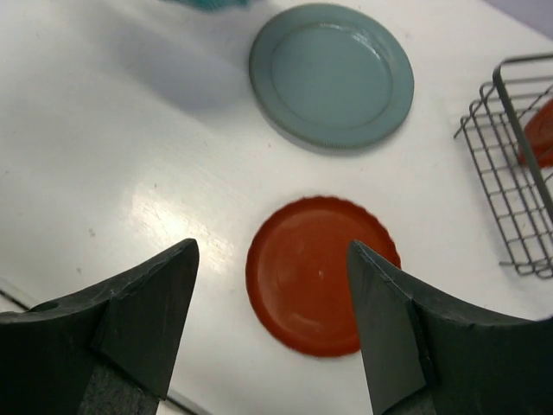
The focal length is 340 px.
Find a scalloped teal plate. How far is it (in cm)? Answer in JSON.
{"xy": [331, 73], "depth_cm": 45.0}
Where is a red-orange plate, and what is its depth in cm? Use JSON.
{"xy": [296, 265], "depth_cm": 37.6}
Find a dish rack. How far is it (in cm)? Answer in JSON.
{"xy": [519, 90], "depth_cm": 49.8}
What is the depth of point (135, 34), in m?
0.439
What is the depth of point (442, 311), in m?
0.072
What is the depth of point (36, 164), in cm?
37.4
